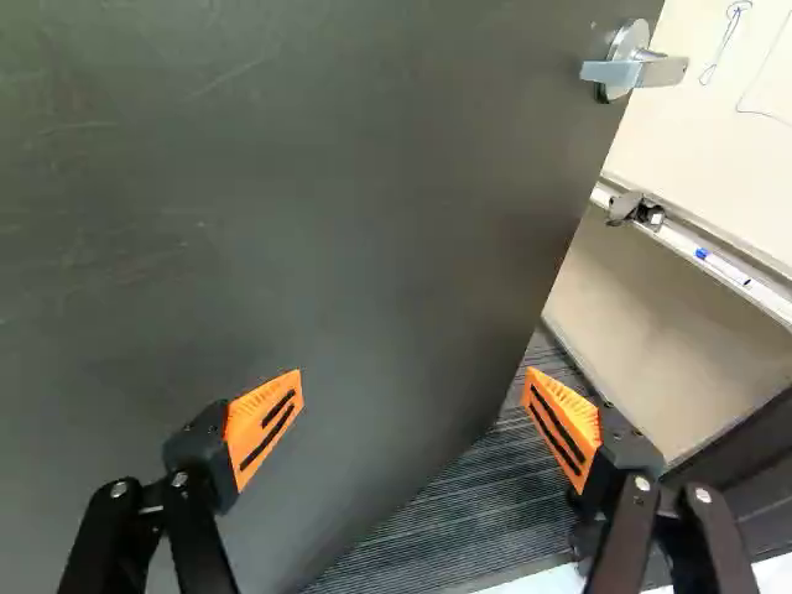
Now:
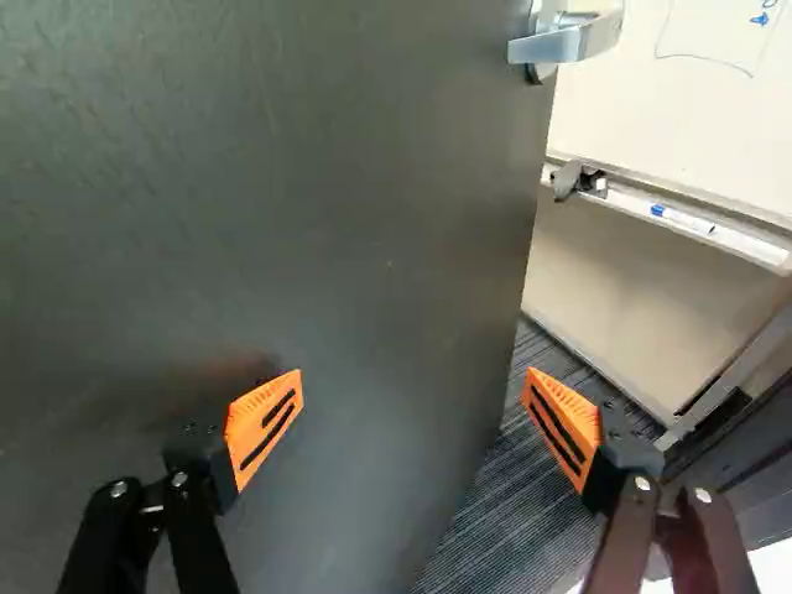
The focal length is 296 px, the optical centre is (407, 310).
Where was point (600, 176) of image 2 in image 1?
[658, 211]
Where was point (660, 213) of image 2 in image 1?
[703, 257]
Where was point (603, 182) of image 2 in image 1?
[659, 217]
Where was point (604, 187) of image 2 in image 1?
[659, 222]
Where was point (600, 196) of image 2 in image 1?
[653, 229]
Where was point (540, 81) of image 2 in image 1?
[609, 100]
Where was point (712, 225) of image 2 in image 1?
[748, 278]
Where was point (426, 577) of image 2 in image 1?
[392, 524]
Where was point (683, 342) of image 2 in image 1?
[697, 392]
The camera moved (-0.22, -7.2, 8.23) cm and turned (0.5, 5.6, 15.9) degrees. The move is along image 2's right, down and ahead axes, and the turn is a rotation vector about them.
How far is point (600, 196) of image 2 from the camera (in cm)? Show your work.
Match in image 1: (653, 229)
Lens distortion: small
With the camera's turn undone = (653, 229) rotated by (-0.5, -5.6, -15.9) degrees = (579, 181)
Parallax in x = 579 - 600 = -21 px
Pixels from centre = 579 - 407 = 172 px
Depth = (focal length * move right - pixels from centre * move ahead) / parallax = (296 * (-0.22) - 172 * 8.23) / (-21) = (-65.12 - 1415.56) / (-21) = -1480.68 / (-21) = 70.5 cm
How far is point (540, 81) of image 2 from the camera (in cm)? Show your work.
Match in image 1: (609, 100)
Lens distortion: small
With the camera's turn undone = (609, 100) rotated by (-0.5, -5.6, -15.9) degrees = (509, 73)
Parallax in x = 509 - 540 = -31 px
Pixels from centre = 509 - 407 = 102 px
Depth = (focal length * move right - pixels from centre * move ahead) / parallax = (296 * (-0.22) - 102 * 8.23) / (-31) = (-65.12 - 839.46) / (-31) = -904.58 / (-31) = 29.2 cm
